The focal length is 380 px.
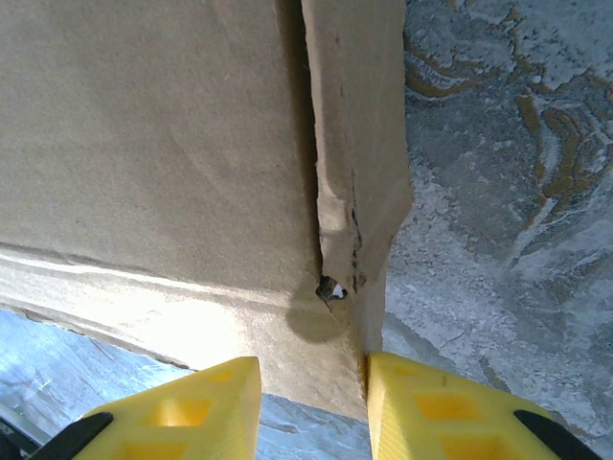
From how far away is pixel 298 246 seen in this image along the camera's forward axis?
0.090 meters

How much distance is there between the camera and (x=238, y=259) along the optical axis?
4.04 inches

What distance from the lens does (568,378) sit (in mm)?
112

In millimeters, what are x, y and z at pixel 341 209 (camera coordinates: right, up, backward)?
(7, 4, -77)

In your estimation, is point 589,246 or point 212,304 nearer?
point 589,246

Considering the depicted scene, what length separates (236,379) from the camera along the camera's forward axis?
0.076 m

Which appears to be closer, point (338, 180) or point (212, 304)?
point (338, 180)

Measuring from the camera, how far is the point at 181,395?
71 millimetres

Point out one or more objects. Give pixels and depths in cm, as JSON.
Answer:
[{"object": "box wall", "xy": [326, 355], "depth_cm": 10.3}]

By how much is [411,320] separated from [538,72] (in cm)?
8.2

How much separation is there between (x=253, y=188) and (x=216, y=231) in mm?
20

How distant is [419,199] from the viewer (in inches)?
4.38

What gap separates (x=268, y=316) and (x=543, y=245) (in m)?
0.079

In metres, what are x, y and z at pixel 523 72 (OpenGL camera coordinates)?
(0.051, 0.038, -0.088)

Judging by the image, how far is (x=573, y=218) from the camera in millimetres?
95

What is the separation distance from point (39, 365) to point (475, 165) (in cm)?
36.3

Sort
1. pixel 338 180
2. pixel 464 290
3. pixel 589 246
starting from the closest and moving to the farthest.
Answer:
pixel 338 180, pixel 589 246, pixel 464 290

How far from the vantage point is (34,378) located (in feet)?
1.068
